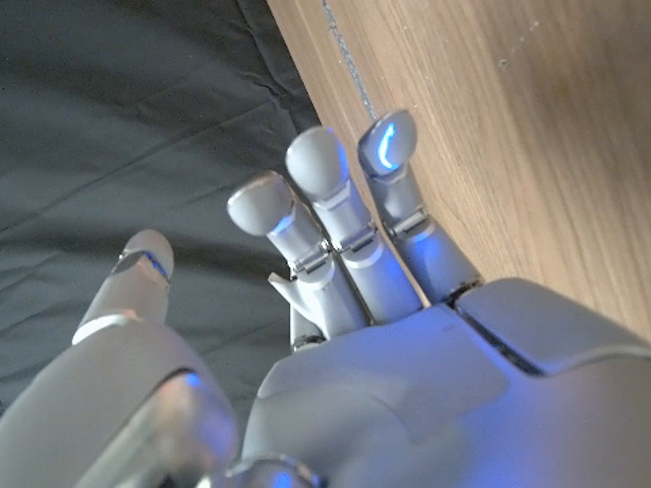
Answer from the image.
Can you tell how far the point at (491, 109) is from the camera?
about 18.1 centimeters
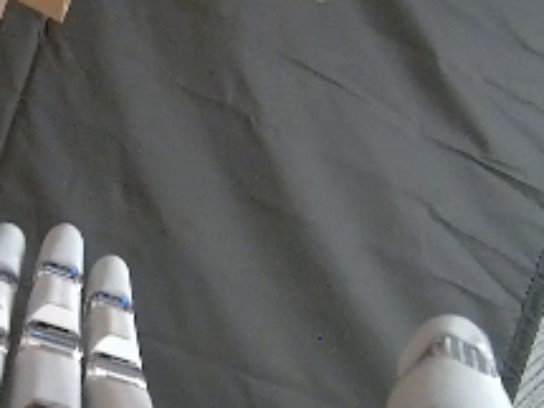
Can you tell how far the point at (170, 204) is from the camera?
about 72.0 centimeters
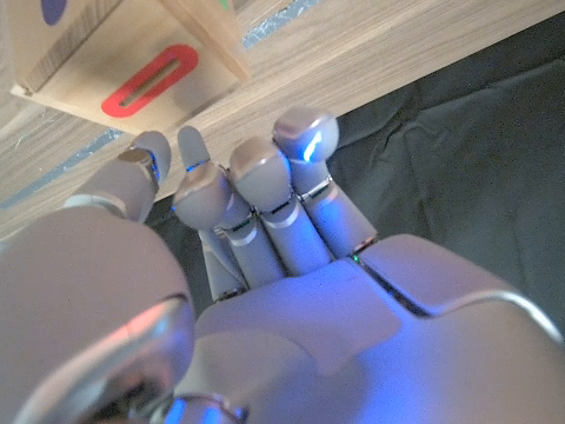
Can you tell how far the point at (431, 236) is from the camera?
about 45.5 centimeters
